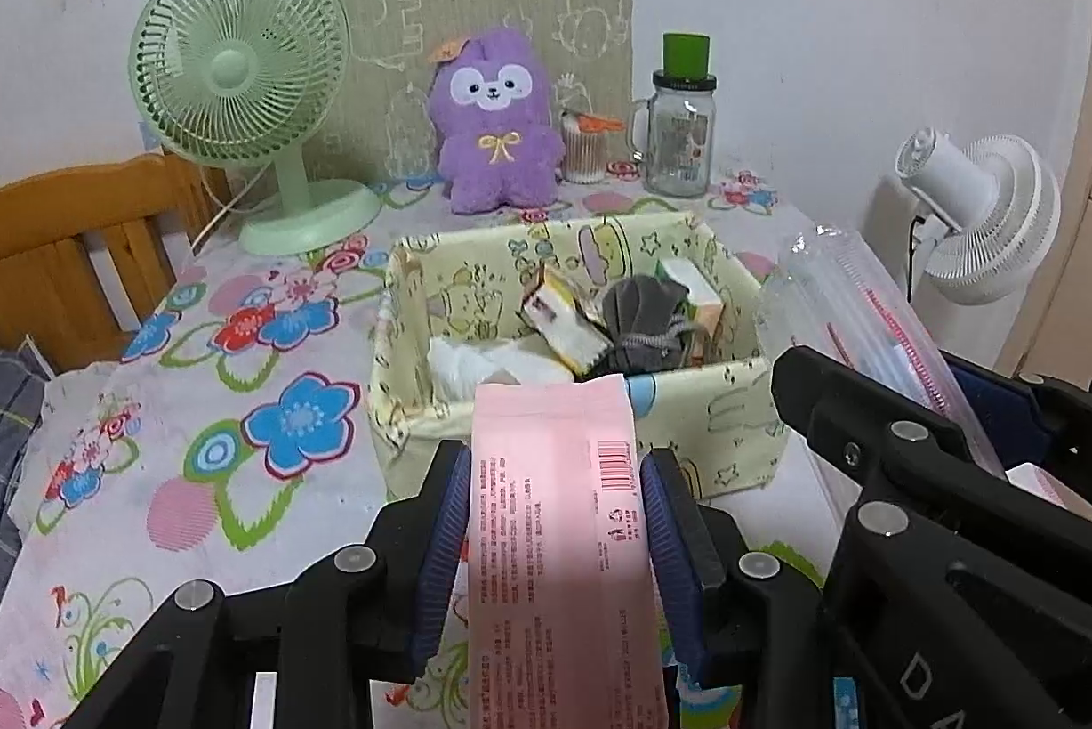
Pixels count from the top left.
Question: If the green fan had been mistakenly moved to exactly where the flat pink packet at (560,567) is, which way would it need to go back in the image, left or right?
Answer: Left.

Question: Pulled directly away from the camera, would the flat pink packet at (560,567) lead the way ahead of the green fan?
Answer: No.

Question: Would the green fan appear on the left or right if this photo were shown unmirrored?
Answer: Left.

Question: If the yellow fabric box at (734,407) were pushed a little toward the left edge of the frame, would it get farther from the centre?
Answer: No.

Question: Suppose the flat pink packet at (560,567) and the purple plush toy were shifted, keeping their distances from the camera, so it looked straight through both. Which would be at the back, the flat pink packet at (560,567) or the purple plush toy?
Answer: The purple plush toy.

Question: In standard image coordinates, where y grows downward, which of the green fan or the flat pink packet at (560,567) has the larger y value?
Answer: The flat pink packet.

